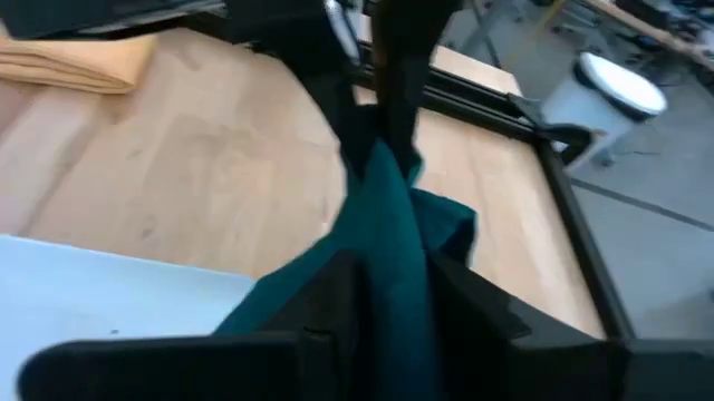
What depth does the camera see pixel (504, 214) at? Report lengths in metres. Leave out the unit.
0.413
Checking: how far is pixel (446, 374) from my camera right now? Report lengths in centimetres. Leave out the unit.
8.4
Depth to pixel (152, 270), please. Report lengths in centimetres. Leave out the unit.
17.1
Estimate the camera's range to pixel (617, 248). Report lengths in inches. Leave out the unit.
77.7
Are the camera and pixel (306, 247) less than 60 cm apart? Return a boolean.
True
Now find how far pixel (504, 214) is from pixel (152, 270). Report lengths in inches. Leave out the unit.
14.1
